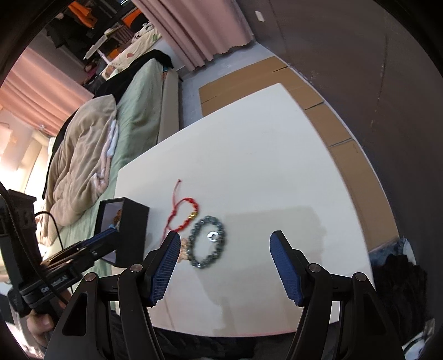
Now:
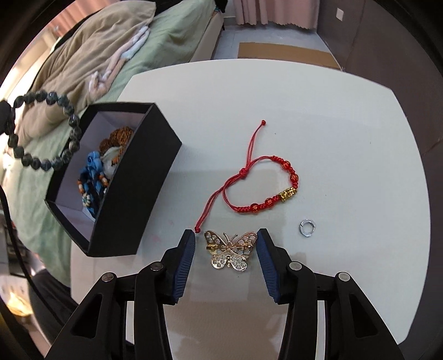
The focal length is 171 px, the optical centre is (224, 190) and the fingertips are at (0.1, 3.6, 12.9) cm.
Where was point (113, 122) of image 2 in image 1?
[116, 206]
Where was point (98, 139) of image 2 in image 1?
[112, 217]
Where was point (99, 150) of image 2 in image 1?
[113, 223]
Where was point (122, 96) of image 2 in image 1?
[117, 187]
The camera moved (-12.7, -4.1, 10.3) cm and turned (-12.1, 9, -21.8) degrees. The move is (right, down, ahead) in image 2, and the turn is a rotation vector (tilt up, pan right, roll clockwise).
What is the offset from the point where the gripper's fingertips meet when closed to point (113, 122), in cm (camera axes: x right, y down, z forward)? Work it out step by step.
In image 1: (116, 206)
Lens distortion: too large to triangulate
Estimated depth ≈ 15.3 cm
Right of the camera ≈ -12.6 cm
Down from the camera ≈ -7.7 cm
Offset = (right, down, depth) − fingertips = (-12.6, -7.7, 15.3) − (0.1, 3.6, 12.9) = (-12.7, -11.3, 2.4) cm
Between the fingers? no
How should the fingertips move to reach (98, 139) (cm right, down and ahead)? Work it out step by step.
In image 1: (112, 217)
Lens distortion: too large to triangulate
Estimated depth ≈ 15.4 cm
Right of the camera ≈ -14.8 cm
Down from the camera ≈ -6.0 cm
Offset = (right, down, depth) − fingertips = (-14.8, -6.0, 15.4) − (0.1, 3.6, 12.9) = (-14.9, -9.6, 2.5) cm
Between the fingers? no
